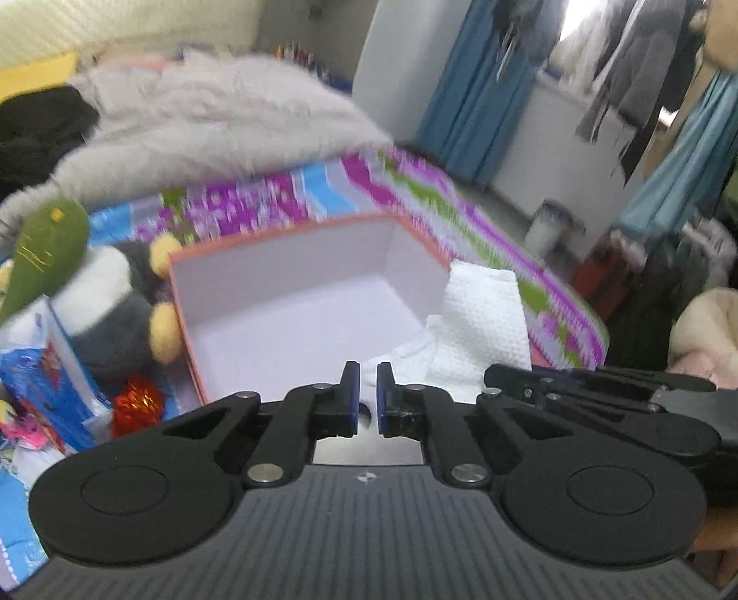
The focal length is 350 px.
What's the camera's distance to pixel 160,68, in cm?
Approx. 75.9 cm
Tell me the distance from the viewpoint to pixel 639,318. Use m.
Approx. 1.158 m
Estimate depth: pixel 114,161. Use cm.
Approx. 42.2 cm
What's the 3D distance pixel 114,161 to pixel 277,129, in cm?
Approx. 38.1 cm
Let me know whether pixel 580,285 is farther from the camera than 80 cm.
Yep
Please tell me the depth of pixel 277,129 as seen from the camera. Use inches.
Approx. 27.5 in
